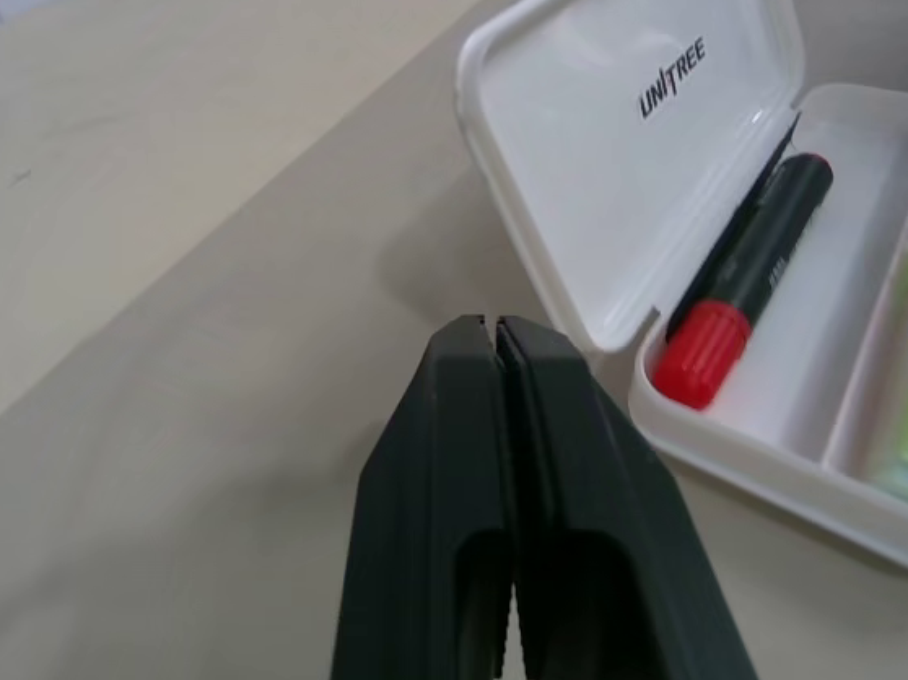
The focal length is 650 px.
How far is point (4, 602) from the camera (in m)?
0.15
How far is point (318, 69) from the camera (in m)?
0.37
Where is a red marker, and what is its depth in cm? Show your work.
Pixel: (710, 342)
Edges: (720, 262), (770, 293)
Size in pixels = sqrt((770 - 720)^2 + (293 - 262)^2) = 59 px
Real size ≈ 1.6 cm
Depth = focal length * real size / size in pixels = 650 * 1.6 / 59 = 17.6 cm
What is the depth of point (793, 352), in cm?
18.7
